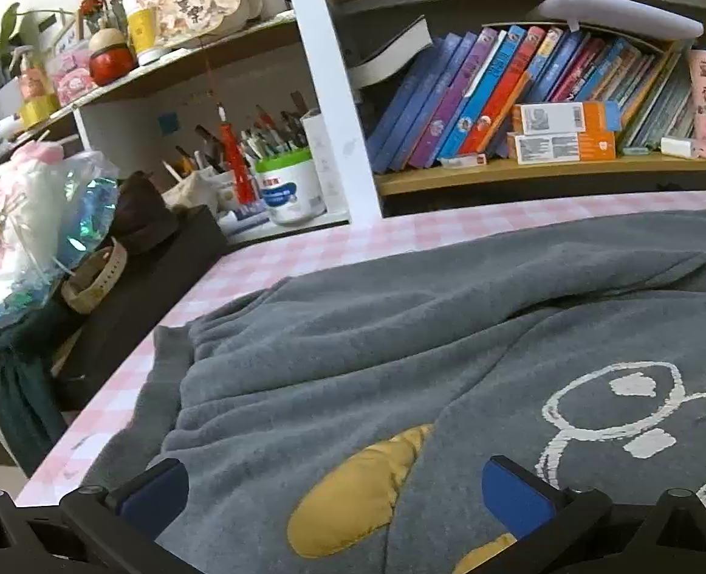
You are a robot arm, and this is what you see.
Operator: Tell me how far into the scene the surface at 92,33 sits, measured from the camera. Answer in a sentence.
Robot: The surface at 92,33 appears at a camera distance of 67.4 cm.
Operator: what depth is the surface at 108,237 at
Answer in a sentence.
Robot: The estimated depth of the surface at 108,237 from the camera is 48.7 cm.
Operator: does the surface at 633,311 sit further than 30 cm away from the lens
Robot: no
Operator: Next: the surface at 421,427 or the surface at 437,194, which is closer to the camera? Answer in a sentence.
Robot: When the surface at 421,427 and the surface at 437,194 are compared by distance to the camera, the closer is the surface at 421,427.
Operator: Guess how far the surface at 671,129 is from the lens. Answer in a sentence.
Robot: The estimated depth of the surface at 671,129 from the camera is 53.6 cm.
